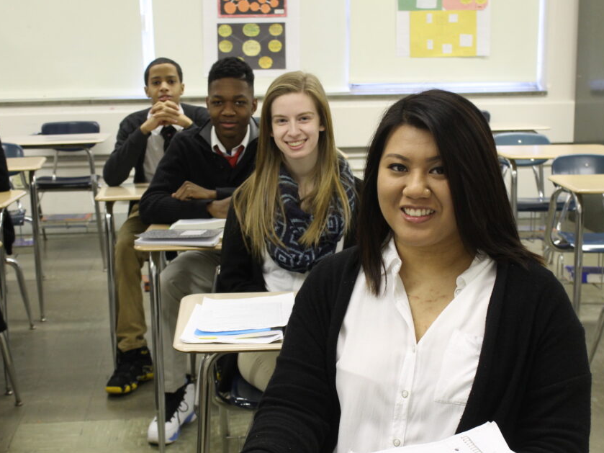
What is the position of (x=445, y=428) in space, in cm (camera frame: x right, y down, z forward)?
(22, 31, 120)

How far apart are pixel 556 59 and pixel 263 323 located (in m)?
5.36

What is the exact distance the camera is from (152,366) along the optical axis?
3248 millimetres

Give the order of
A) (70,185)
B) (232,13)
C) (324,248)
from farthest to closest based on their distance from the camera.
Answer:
(232,13) → (70,185) → (324,248)

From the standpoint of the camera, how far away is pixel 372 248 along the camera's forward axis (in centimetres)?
132

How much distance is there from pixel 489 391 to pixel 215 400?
36.9 inches

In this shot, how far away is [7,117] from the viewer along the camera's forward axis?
6255 mm

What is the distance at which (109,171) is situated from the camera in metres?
3.52

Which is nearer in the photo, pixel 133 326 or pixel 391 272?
pixel 391 272

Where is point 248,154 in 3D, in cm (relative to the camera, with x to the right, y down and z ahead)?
(-21, -28, 304)

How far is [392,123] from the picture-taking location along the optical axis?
125 cm

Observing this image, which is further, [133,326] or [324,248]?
[133,326]

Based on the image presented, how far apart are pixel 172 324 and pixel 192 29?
155 inches

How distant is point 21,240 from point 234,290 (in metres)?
4.34

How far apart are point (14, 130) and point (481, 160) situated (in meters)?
5.74

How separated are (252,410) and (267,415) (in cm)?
65

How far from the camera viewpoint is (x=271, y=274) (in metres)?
2.27

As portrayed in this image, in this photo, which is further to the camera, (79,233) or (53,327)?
(79,233)

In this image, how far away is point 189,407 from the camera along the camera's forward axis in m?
2.79

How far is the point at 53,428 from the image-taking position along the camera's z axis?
9.30ft

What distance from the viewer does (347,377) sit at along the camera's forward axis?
1250 mm

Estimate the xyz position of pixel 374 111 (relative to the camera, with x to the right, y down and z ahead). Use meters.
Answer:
(0.59, -0.93, 6.39)

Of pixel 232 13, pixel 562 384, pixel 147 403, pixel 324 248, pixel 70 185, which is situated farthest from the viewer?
pixel 232 13
